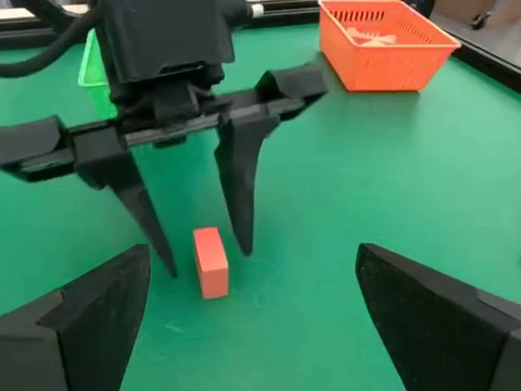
Moving straight along its axis, the tool tip reaches the level of the block after 7.3 cm.
Depth aside, aligning with the block needs a move of 1.4 cm left and 4.6 cm down.
